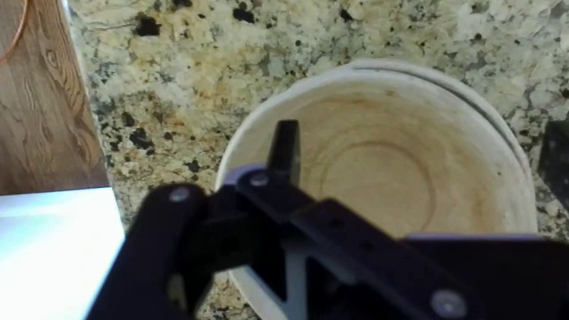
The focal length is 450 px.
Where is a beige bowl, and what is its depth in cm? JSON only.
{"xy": [407, 156], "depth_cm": 33.5}
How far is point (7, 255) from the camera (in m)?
1.24
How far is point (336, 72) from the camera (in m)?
0.28
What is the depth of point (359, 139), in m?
0.34
